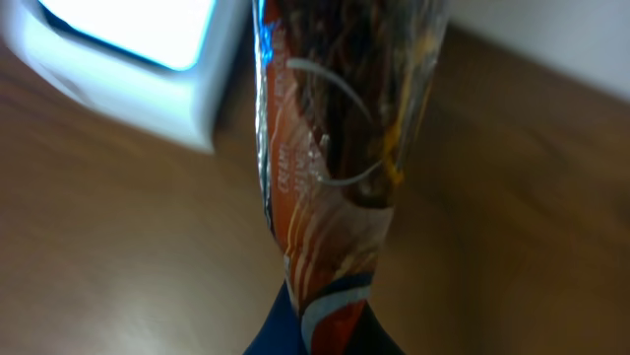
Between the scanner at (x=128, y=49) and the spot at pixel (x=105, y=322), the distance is 15.8 centimeters.
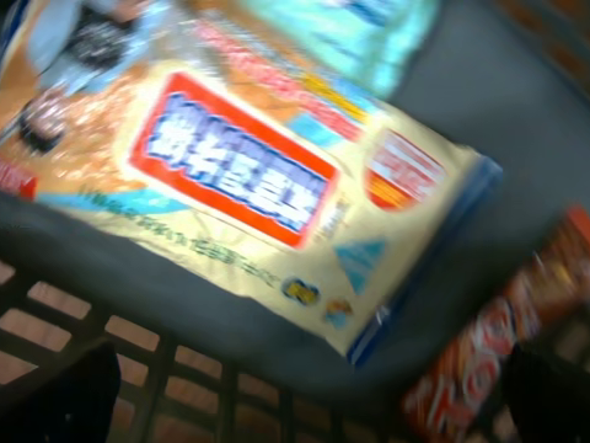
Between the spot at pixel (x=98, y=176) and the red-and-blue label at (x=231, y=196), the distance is 5.3 centimeters.
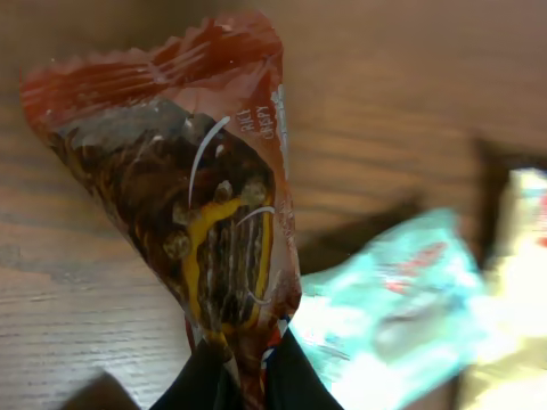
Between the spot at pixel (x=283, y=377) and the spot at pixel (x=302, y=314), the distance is 9.3 centimeters.
